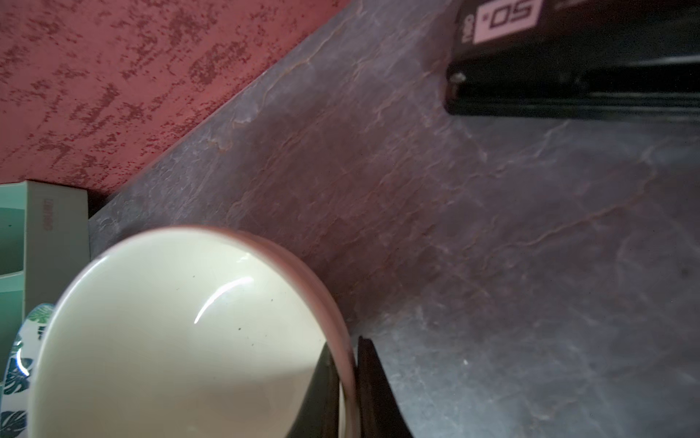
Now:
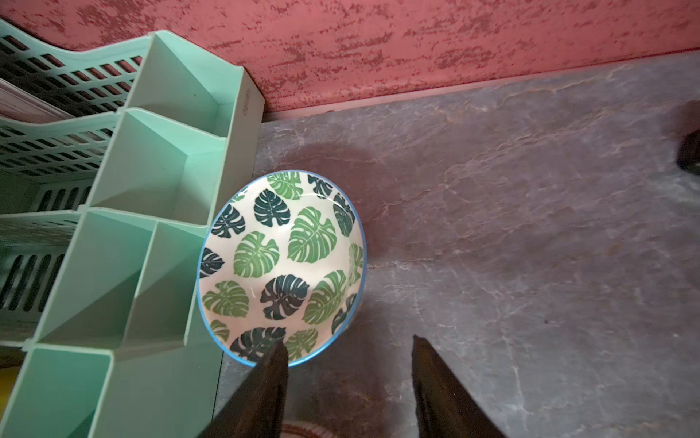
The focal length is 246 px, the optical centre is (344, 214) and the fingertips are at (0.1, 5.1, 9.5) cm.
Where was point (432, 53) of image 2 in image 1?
[178, 77]
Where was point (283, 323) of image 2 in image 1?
out of view
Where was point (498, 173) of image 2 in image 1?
[270, 199]
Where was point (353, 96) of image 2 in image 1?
[161, 147]
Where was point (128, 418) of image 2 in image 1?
out of view
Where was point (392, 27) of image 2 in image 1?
[102, 79]
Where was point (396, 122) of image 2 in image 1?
[181, 172]
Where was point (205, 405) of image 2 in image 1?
out of view
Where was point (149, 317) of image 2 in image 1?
out of view
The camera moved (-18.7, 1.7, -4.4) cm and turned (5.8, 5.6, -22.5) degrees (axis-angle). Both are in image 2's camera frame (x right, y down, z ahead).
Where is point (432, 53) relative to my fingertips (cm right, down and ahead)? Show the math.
Match in image 1: (178, 77)
Lens distortion: small
With the camera's turn undone = (178, 77) rotated by (-5.8, -5.6, 22.5) degrees = (215, 44)
Disparity in x = 215 - 432 = -217 px
Pixels from centre = 215 - 344 = -129 px
Depth = (focal length * move right - pixels from centre * move ahead) / disparity = (246 * (-18.7) - (-129) * (-4.4)) / (-217) = (-4600.2 - 567.6) / (-217) = -5167.8 / (-217) = 23.8 cm
Right of the camera ≈ 8.5 cm
Down from the camera ≈ -14.6 cm
From the fingertips = (right, down, depth) - fingertips = (8.5, -14.6, 23.8) - (0.1, 5.1, 9.5) = (8.4, -19.7, 14.3) cm
Between the fingers? no
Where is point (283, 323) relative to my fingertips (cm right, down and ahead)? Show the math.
Match in image 1: out of view, so can't triangulate
Depth by eye ≈ 18.4 cm
Right of the camera ≈ -4.6 cm
Down from the camera ≈ 7.6 cm
From the fingertips = (right, down, depth) - fingertips = (-4.6, 7.6, 18.4) - (0.1, 5.1, 9.5) = (-4.7, 2.5, 8.9) cm
Between the fingers? no
